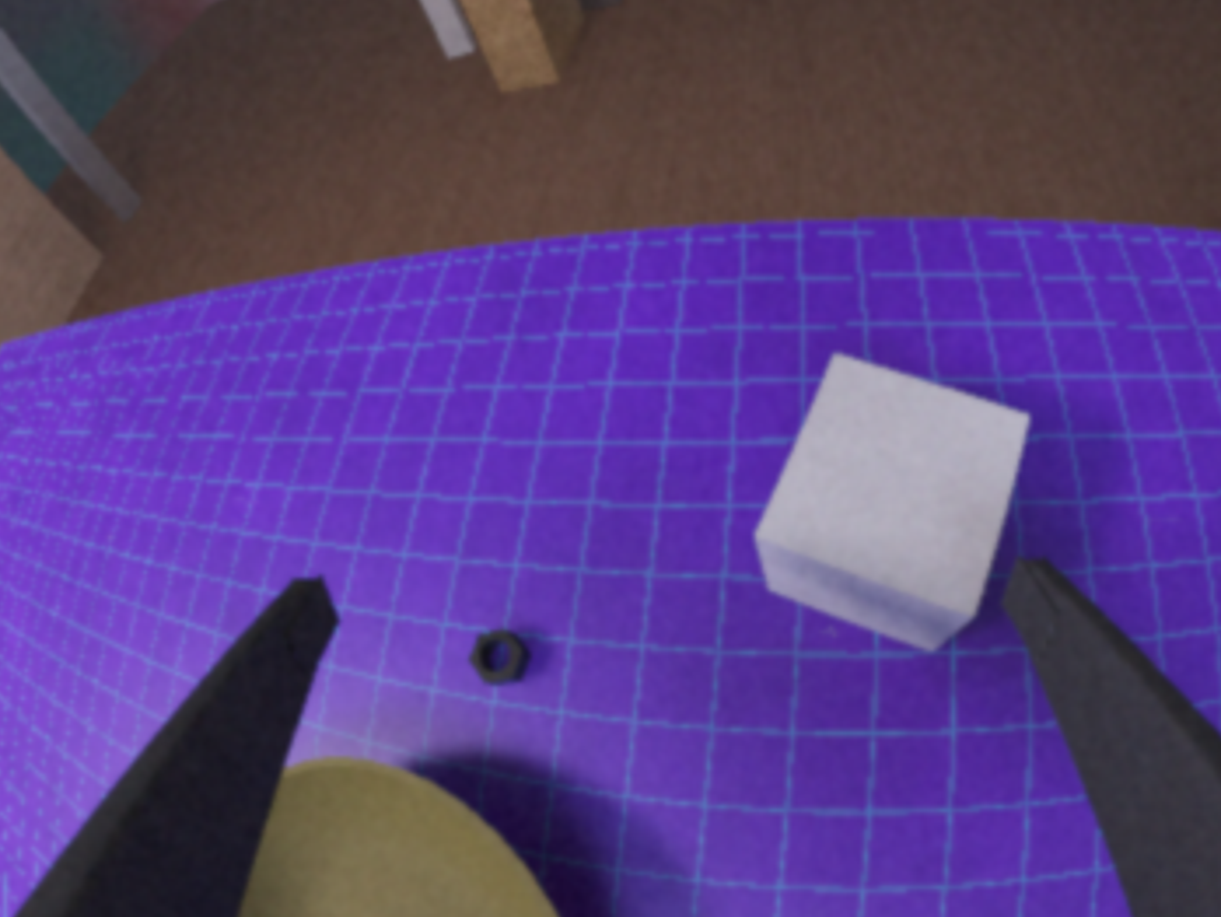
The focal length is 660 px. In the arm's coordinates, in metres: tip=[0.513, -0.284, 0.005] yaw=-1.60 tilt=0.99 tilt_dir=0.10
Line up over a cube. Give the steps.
Cube: at (890, 502)
Going straight down, the gripper lands at: (739, 676)
Error right in the image ≈ 0.041 m
Error up in the image ≈ 0.029 m
Image right, in the arm's axes = (cos(yaw), sin(yaw)) = (cos(-1.60), sin(-1.60)) = (-0.029, -1.000)
Image up, in the arm's axes = (-sin(yaw), cos(yaw)) = (1.000, -0.029)
Move = error right × image right + error up × image up = 0.041 × (-0.029, -1.000) + 0.029 × (1.000, -0.029) = (0.028, -0.042) m
Target = tip + move = (0.513, -0.284) + (0.028, -0.042) = (0.541, -0.326) m
Distance to move = √(0.028² + (-0.042)²) = 0.050 m
Already lined up (within 0.02 m)? 0.050 ≥ 0.02, so no
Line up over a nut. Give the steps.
Nut: at (488, 652)
Going straight down, the gripper lands at: (739, 676)
Error right in the image ≈ -0.077 m
Error up in the image ≈ 0.009 m
Image right, in the arm's axes = (cos(yaw), sin(yaw)) = (cos(-1.60), sin(-1.60)) = (-0.029, -1.000)
Image up, in the arm's axes = (-sin(yaw), cos(yaw)) = (1.000, -0.029)
Move = error right × image right + error up × image up = -0.077 × (-0.029, -1.000) + 0.009 × (1.000, -0.029) = (0.011, 0.077) m
Target = tip + move = (0.513, -0.284) + (0.011, 0.077) = (0.524, -0.207) m
Distance to move = √(0.011² + 0.077²) = 0.078 m
Already lined up (within 0.02 m)? 0.078 ≥ 0.02, so no
